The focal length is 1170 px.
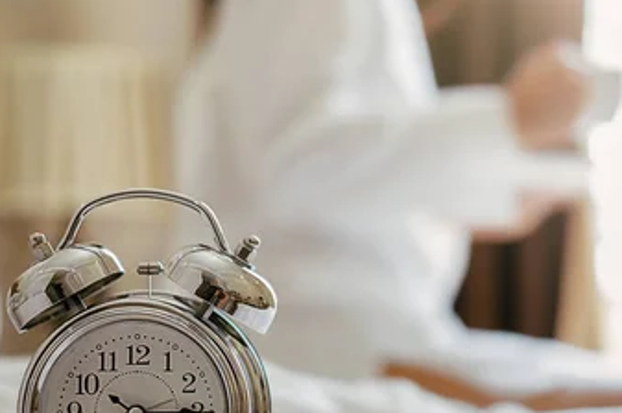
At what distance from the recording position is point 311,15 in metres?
2.04

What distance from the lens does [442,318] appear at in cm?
209

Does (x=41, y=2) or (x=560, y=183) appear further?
(x=41, y=2)

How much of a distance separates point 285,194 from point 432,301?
1.28 feet

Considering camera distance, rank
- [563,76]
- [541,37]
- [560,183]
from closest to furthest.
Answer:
[563,76] < [560,183] < [541,37]

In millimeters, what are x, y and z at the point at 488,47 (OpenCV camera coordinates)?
(447, -403, 2931)

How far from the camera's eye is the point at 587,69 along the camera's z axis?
5.82ft

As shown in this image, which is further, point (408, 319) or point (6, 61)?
point (6, 61)

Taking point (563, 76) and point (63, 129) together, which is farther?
point (63, 129)

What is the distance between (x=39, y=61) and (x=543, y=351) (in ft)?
4.76

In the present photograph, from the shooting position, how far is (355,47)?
2.07 metres

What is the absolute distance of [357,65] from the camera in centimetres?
207

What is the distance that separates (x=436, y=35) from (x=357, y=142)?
4.02ft

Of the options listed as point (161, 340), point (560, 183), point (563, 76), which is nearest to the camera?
point (161, 340)

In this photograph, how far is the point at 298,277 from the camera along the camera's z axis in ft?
6.26

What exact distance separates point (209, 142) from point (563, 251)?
1.14m

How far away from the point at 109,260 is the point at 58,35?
2.56m

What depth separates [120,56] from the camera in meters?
2.79

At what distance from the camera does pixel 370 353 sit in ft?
6.09

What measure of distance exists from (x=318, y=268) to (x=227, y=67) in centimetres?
41

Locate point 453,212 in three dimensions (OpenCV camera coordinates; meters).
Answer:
(0.25, 0.01, 2.06)

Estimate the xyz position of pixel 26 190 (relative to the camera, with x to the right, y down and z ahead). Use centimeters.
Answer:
(-63, -3, 263)

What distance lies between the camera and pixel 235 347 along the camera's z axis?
64 cm
